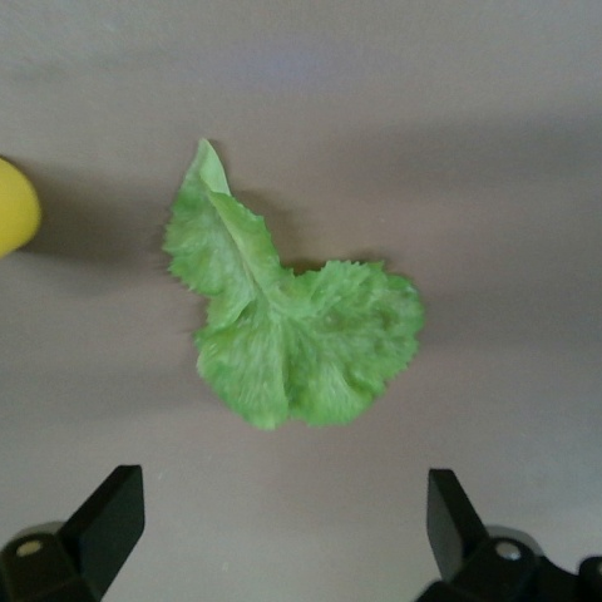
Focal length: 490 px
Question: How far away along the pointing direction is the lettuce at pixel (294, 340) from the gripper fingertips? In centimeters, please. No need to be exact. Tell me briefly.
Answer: Approx. 10 cm.

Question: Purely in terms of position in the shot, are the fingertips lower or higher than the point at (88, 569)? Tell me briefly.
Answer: In the shot, the fingertips appear higher than the point at (88, 569).

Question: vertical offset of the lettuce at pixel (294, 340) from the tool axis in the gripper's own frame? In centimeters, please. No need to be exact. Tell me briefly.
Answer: Go 3 cm up.

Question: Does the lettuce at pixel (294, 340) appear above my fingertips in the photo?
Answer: Yes.

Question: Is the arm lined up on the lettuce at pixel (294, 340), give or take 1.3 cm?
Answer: No

